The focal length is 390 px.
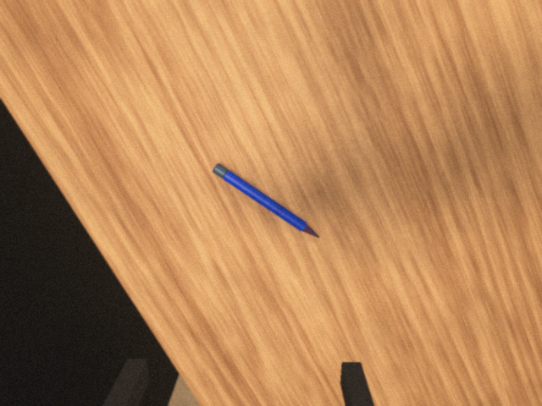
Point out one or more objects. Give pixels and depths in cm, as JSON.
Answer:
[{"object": "pen", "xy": [262, 199], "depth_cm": 33.0}]

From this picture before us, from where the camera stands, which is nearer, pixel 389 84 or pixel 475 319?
pixel 389 84

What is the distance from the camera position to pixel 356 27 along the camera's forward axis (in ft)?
0.996

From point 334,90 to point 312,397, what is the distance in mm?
297

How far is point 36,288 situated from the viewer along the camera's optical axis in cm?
72.9

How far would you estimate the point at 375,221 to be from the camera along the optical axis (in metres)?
0.343

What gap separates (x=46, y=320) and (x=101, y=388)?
17.8 centimetres

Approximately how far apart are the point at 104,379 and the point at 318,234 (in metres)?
0.667

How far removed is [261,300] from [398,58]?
0.241 m

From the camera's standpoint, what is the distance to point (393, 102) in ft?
1.041

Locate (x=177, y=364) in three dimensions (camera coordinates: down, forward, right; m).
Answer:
(0.159, 0.383, -0.092)

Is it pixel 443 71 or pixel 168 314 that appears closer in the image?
pixel 443 71

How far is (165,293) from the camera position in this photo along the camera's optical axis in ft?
1.193

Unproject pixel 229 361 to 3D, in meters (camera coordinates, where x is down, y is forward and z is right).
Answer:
(0.156, 0.381, -0.041)

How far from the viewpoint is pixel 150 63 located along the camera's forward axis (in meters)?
0.313

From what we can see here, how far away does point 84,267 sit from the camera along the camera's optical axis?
88.3cm

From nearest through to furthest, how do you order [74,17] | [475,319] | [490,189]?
[74,17] → [490,189] → [475,319]

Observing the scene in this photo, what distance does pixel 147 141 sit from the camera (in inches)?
12.93
